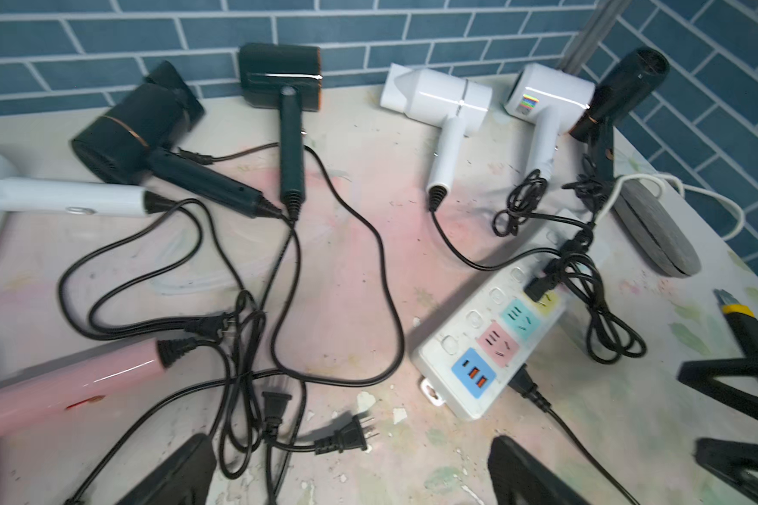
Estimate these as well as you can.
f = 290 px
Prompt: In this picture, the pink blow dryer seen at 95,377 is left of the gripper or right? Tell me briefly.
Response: From what I can see, left.

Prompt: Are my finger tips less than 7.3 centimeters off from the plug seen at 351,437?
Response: no

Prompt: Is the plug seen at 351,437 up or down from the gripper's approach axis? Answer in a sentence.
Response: It's down in the gripper's frame.

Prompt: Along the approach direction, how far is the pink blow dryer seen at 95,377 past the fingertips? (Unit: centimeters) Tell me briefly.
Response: Close to 10.9 centimeters.

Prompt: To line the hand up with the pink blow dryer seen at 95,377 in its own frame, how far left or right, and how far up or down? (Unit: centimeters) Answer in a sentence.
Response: You'd move 20.5 centimeters left and 8.6 centimeters down.

